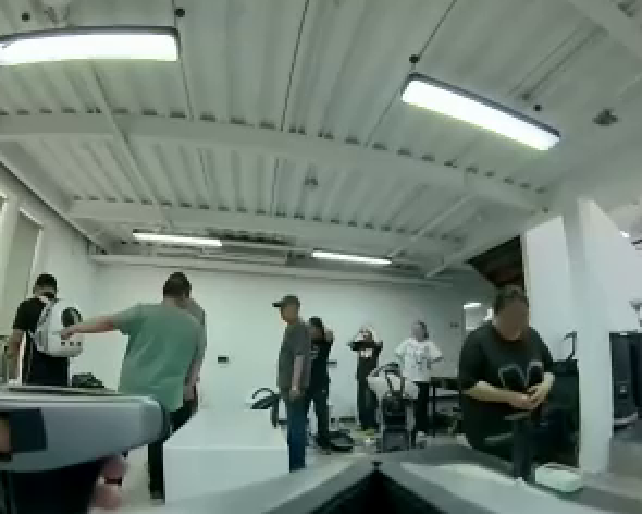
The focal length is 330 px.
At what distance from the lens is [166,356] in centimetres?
175.3

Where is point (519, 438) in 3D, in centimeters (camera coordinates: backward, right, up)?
(-67.0, 50.4, -46.6)

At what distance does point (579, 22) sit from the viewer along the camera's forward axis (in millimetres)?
1239

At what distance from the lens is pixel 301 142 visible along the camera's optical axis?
8.315 ft

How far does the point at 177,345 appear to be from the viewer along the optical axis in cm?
179.1

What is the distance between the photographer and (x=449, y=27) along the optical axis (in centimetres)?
150.9

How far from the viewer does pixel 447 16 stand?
144.9 cm

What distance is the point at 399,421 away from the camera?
2.669 meters

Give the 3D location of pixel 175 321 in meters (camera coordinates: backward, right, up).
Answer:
(-1.828, -0.844, -0.350)

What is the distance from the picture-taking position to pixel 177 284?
2.005 meters

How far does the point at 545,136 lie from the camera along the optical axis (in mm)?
1745
